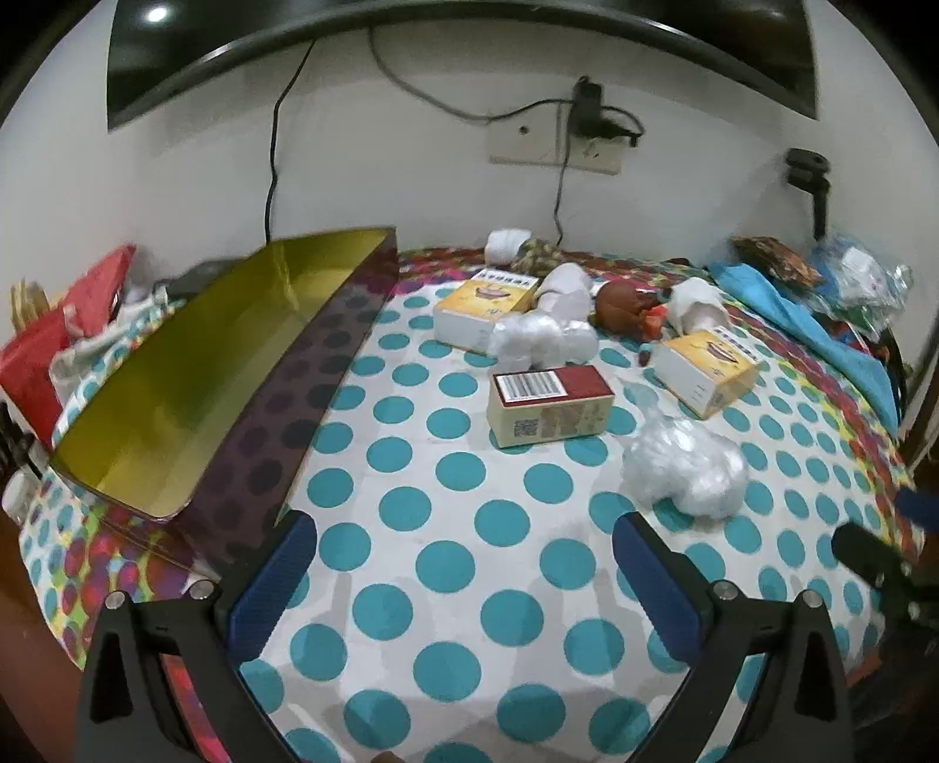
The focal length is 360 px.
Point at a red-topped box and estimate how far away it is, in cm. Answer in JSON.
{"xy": [552, 405], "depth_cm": 17.4}
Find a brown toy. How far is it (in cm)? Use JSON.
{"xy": [622, 306], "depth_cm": 25.2}
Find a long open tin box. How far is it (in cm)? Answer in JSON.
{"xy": [193, 376], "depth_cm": 24.0}
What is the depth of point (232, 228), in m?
0.407
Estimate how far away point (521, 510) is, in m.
0.161
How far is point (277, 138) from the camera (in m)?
0.328
